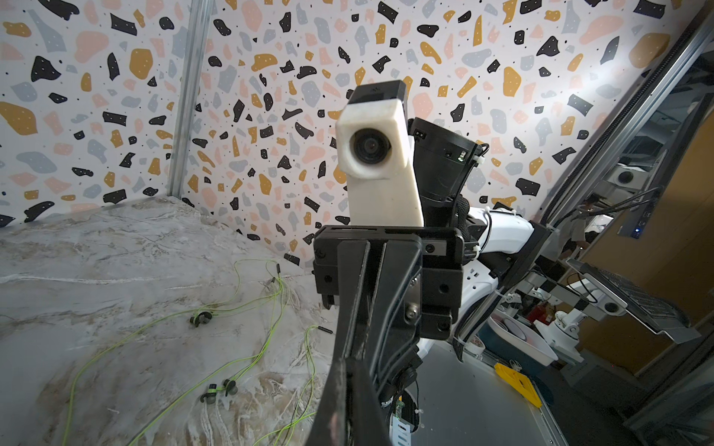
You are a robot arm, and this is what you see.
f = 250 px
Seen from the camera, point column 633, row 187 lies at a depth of 61.3 cm.
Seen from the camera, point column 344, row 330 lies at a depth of 11.2 cm.
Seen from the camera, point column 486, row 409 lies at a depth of 62.6 cm.
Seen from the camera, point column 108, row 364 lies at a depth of 36.4 cm.
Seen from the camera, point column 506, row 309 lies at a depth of 93.1 cm.
